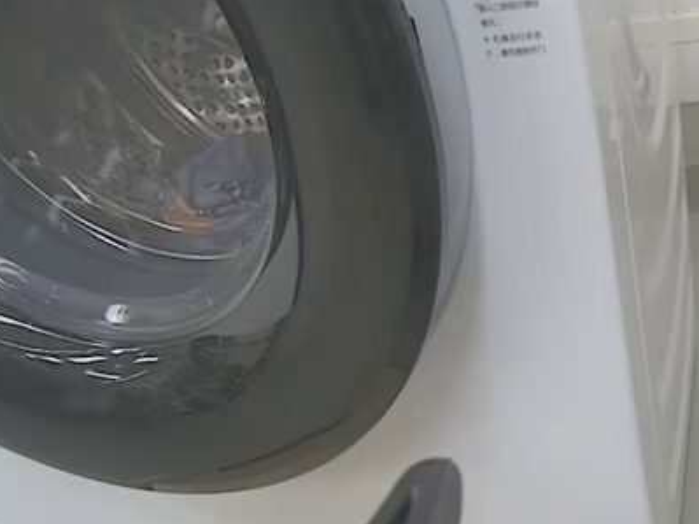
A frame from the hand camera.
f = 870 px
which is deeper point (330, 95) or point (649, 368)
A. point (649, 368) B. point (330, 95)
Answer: A
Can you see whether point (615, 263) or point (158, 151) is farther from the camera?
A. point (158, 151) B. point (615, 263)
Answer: A
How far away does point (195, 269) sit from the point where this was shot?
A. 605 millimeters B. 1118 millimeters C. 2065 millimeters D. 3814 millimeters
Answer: A
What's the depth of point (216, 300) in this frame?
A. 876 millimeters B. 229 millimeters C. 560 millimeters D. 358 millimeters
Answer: C
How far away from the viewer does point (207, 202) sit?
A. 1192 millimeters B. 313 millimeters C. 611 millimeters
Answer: C
